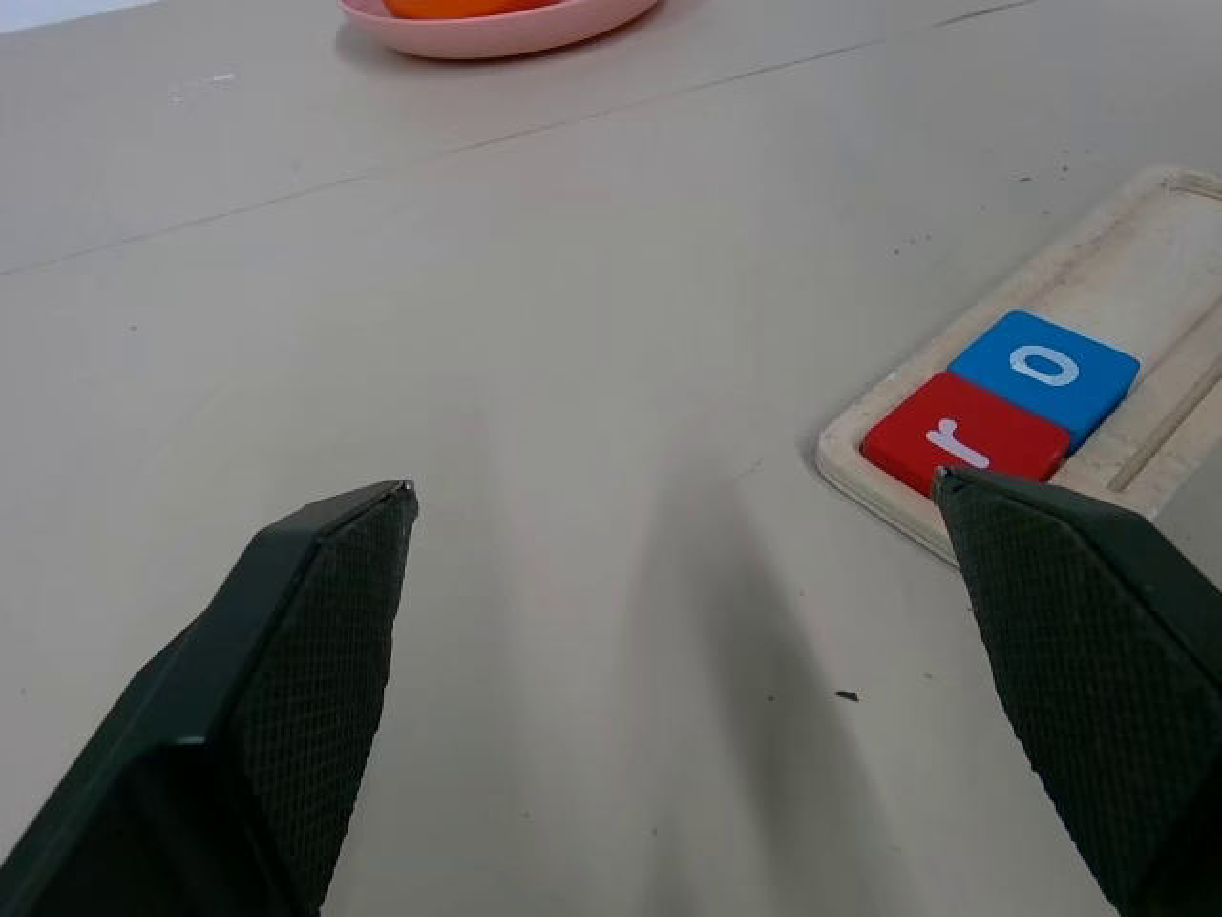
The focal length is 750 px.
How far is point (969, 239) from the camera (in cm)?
22.5
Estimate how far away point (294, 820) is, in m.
0.064
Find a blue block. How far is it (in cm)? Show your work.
Position in the image: (1045, 367)
Endpoints: (989, 331), (1112, 408)
Size in pixels = sqrt((1112 - 989)^2 + (408 - 331)^2) = 145 px
Actual size ≈ 3.3 cm
Distance from the camera = focal length * actual size / size in pixels = 750 * 3.3 / 145 = 17.1 cm
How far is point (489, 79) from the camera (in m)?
0.363
